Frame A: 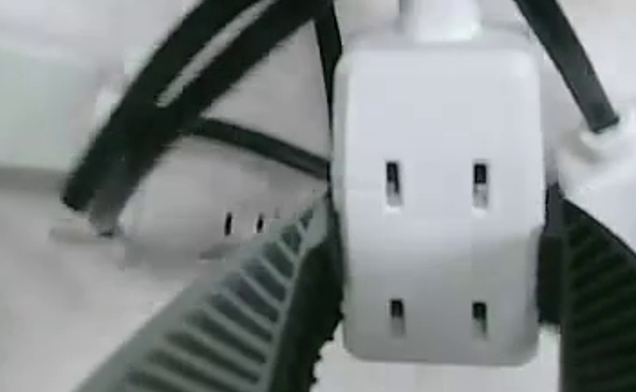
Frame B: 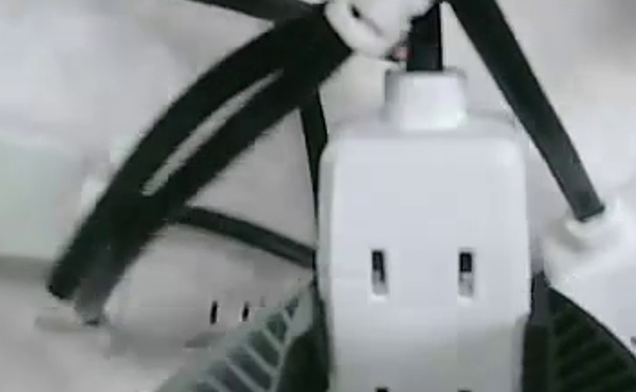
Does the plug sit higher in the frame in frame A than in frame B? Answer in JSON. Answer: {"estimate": "yes"}
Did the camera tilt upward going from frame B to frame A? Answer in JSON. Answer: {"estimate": "no"}
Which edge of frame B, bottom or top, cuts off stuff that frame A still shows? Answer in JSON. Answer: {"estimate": "bottom"}
